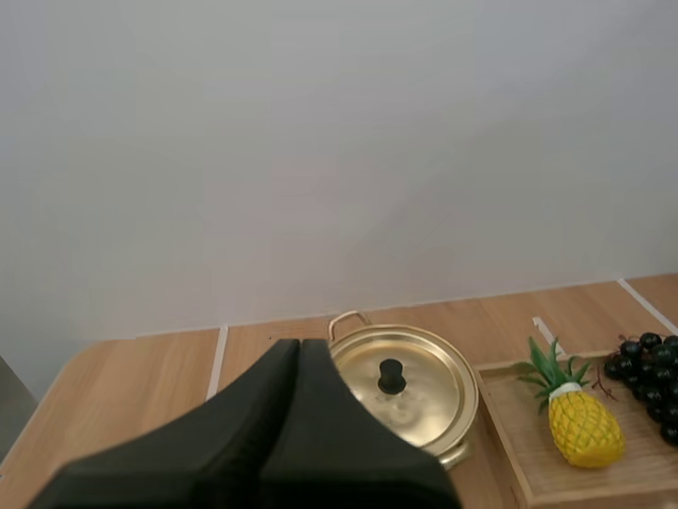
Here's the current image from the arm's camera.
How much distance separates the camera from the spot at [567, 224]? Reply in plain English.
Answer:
Measured from the camera, the spot at [567, 224] is 22.8 inches away.
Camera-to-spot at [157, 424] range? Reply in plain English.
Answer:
The distance between the camera and the spot at [157, 424] comes out to 19.1 inches.
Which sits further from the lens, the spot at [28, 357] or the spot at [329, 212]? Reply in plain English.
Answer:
When the spot at [329, 212] and the spot at [28, 357] are compared by camera distance, the farther is the spot at [28, 357].
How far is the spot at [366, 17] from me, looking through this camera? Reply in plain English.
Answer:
The distance between the camera and the spot at [366, 17] comes out to 16.4 inches.
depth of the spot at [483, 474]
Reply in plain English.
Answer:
The z-distance from the camera to the spot at [483, 474] is 16.1 inches.
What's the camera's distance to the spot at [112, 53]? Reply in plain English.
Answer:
From where the picture was taken, the spot at [112, 53] is about 16.3 inches away.
